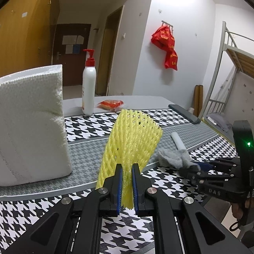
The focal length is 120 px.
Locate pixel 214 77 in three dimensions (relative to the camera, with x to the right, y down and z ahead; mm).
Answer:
(1001, -587, 1033)

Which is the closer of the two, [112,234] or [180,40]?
[112,234]

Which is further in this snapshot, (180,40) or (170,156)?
(180,40)

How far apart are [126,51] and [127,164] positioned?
5.730 ft

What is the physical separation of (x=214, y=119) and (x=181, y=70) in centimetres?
89.6

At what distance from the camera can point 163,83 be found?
5.196ft

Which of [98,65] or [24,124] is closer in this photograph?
[24,124]

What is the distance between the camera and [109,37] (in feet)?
6.940

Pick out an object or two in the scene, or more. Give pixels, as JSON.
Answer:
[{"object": "white foam block", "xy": [18, 125]}, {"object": "yellow foam fruit net", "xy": [132, 141]}]

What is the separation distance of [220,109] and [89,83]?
212.1cm

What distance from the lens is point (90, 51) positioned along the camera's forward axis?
27.8 cm

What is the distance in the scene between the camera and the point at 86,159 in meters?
0.215

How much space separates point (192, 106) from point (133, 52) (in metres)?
1.658

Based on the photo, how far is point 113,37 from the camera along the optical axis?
6.807 ft

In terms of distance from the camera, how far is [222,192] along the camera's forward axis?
0.341 feet

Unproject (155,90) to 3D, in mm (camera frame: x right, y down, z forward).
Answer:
(397, -510, 1598)

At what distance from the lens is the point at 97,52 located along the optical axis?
2519 millimetres

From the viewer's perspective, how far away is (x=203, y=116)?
136.7 centimetres
